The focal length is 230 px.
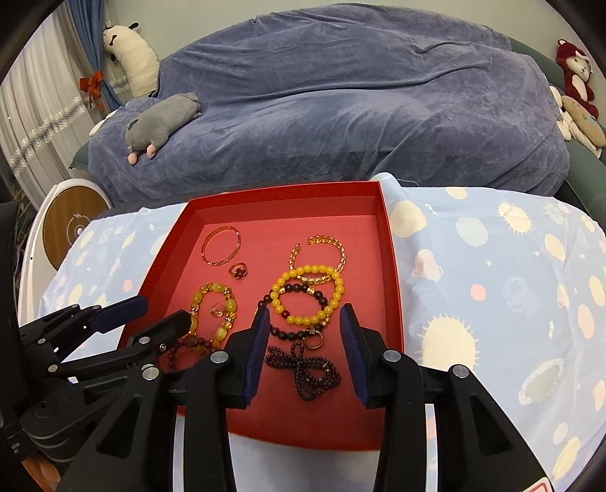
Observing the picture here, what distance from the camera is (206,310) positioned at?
22.9 cm

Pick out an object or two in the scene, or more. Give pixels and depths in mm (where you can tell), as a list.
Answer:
- red tray [390,265]: 182 mm
- yellow bead bracelet [311,293]
- small-bead dark strand [303,369]
- pale blue patterned cloth [492,295]: 180 mm

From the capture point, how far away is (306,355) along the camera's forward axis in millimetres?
183

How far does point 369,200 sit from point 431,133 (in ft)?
1.809

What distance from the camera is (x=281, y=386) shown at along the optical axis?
17.0 cm

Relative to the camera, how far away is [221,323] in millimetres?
215

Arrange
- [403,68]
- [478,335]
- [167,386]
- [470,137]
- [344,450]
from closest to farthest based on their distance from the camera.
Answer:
[167,386] < [344,450] < [478,335] < [470,137] < [403,68]

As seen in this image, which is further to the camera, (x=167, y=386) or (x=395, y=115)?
(x=395, y=115)

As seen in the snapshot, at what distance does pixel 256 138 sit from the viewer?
0.690 m

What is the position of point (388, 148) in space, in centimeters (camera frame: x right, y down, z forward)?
(25.6, -32.3, 63.1)

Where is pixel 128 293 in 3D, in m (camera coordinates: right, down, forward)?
(-0.250, 0.055, 0.263)

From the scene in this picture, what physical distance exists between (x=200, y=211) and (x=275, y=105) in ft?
2.359

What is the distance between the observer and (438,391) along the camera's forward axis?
6.3cm

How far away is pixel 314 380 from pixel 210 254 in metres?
0.196

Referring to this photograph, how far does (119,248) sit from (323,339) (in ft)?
1.310

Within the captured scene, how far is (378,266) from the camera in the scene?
22.5cm

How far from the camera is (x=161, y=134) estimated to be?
777mm

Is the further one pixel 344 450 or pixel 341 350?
pixel 341 350
